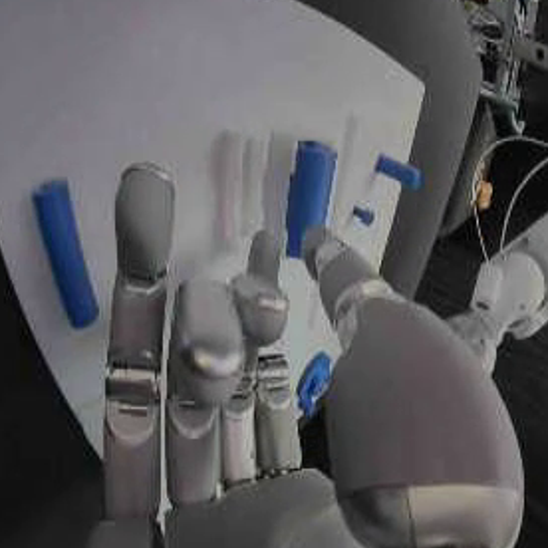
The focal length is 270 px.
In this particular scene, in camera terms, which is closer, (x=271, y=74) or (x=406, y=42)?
(x=271, y=74)

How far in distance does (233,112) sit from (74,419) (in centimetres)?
16.8

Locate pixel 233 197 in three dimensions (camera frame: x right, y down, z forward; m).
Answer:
(-0.024, -0.036, 0.156)

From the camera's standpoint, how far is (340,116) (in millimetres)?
191

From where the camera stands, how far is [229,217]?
0.160m

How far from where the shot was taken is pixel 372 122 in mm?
223

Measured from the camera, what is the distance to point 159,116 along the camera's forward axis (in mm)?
111

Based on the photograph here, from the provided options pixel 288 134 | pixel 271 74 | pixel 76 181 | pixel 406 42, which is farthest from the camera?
pixel 406 42

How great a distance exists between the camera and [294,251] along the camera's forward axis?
6.83 inches

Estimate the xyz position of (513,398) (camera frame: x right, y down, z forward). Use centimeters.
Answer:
(136.9, 53.0, 107.1)

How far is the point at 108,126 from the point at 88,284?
0.177 ft

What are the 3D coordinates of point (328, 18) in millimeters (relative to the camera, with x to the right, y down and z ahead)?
(32, -138, 149)

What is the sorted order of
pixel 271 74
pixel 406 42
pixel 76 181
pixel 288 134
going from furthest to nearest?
pixel 406 42, pixel 288 134, pixel 271 74, pixel 76 181

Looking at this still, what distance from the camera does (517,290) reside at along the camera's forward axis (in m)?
0.277

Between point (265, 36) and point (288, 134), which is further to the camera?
point (288, 134)

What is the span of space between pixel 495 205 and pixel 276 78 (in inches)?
129.78

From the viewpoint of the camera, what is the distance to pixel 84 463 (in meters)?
0.140

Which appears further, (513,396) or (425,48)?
(513,396)

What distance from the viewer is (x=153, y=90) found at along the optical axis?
104 millimetres

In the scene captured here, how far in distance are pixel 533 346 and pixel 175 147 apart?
2.208 m

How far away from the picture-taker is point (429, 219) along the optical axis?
0.535m

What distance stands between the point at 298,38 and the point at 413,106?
0.676ft

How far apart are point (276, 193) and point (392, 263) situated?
337 millimetres
